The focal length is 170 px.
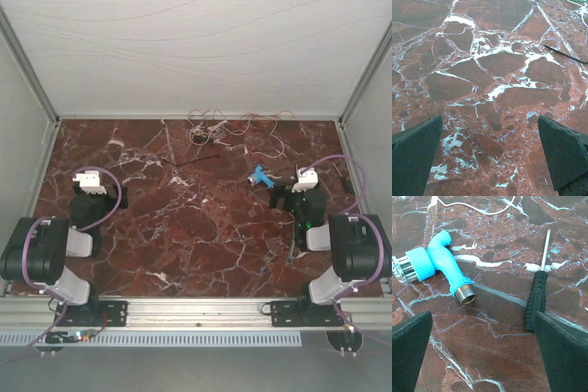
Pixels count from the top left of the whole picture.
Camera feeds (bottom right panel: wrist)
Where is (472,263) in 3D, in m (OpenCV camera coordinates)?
(-0.024, -0.040, 0.227)

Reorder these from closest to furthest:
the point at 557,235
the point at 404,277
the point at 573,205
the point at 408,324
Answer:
the point at 408,324, the point at 404,277, the point at 557,235, the point at 573,205

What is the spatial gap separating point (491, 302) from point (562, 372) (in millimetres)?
119

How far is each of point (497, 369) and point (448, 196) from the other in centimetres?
27.2

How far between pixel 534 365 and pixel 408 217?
276 millimetres

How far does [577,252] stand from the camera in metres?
0.229

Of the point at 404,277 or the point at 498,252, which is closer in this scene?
the point at 404,277

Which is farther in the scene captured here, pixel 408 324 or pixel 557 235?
pixel 557 235

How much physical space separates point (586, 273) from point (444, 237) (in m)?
0.187

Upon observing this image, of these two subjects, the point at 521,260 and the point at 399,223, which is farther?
the point at 399,223

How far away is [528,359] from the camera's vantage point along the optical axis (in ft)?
0.588

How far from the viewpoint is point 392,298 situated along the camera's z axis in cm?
21.0

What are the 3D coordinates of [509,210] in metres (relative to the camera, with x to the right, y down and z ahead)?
(0.030, -0.128, 0.263)

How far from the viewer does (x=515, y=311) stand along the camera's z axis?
0.200 meters

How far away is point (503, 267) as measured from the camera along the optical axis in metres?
0.224

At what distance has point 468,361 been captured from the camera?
180 mm

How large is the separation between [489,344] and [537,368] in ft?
0.178

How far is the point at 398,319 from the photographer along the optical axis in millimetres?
199

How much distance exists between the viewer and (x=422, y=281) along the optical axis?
8.61 inches

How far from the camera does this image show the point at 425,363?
179 mm

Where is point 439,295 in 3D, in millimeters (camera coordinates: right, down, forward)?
(-63, 1, 210)

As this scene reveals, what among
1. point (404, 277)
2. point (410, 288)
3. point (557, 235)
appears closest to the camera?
point (404, 277)

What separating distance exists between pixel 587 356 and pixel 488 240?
20.0cm
